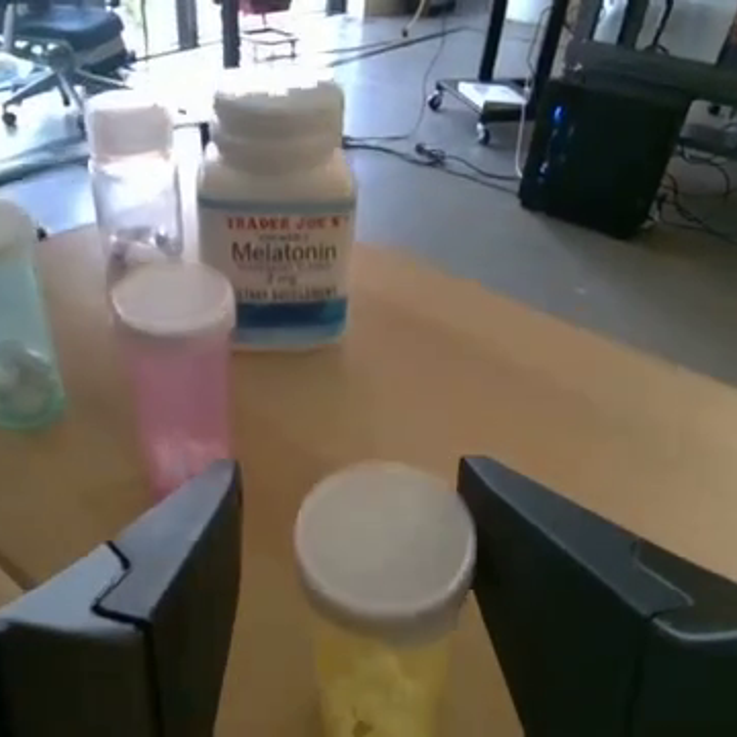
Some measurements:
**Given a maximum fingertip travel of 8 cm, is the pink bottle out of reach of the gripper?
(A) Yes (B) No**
B

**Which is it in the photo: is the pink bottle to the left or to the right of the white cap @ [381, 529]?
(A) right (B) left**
B

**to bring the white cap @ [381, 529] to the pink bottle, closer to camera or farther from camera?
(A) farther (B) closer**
A

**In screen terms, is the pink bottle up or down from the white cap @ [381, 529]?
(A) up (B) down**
A

